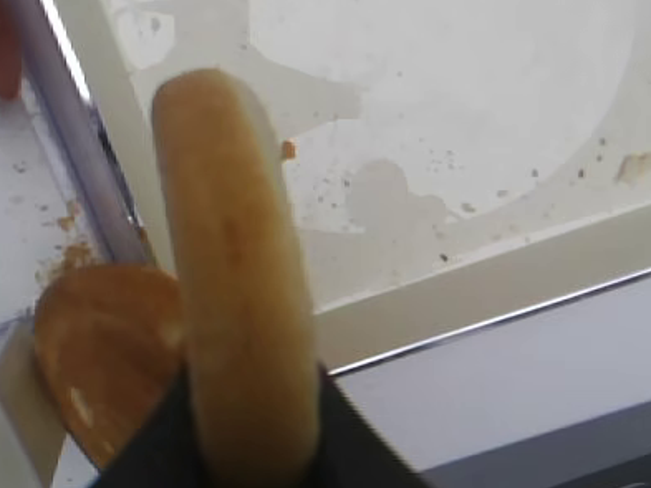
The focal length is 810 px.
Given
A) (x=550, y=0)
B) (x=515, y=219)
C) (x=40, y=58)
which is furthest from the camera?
(x=515, y=219)

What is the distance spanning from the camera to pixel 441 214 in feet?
0.84

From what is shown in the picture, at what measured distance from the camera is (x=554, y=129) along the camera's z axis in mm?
252

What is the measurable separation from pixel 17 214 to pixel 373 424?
5.37 inches

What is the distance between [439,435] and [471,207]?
83 millimetres

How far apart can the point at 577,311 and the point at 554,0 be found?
10.0 centimetres

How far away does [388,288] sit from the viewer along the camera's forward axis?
261 millimetres

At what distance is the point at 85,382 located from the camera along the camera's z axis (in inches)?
8.68

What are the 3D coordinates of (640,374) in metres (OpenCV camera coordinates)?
(0.105, 0.044, 0.287)

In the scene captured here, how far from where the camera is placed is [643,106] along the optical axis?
254 mm

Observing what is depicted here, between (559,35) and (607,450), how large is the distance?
364mm

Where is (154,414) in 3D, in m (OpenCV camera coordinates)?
(-0.021, 0.021, 0.098)

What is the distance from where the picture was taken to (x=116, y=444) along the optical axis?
227mm

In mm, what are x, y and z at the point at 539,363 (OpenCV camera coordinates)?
(71, 40, 281)

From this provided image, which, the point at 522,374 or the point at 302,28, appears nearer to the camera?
the point at 302,28

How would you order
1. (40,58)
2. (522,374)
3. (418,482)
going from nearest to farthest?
(418,482), (40,58), (522,374)

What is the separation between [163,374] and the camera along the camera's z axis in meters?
0.20

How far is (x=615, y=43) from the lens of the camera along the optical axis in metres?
0.25

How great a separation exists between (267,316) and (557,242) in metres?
0.18

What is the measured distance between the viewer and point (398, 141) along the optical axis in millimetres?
246

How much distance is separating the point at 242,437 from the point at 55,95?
165 mm

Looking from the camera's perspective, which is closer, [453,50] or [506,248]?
[453,50]

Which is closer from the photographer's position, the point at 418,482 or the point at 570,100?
the point at 418,482
